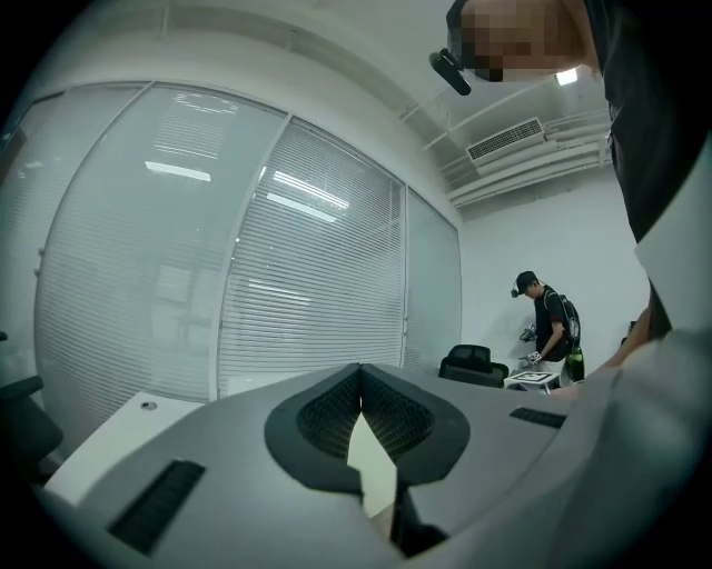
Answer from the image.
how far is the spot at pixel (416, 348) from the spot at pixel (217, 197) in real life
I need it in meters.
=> 1.484 m
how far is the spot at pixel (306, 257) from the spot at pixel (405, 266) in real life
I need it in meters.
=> 0.718 m
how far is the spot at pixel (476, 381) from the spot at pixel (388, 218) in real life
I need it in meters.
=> 1.276 m
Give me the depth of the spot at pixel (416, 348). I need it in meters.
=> 1.169 m
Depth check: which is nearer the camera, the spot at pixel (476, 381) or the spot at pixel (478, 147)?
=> the spot at pixel (476, 381)
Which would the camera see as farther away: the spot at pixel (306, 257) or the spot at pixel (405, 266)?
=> the spot at pixel (405, 266)
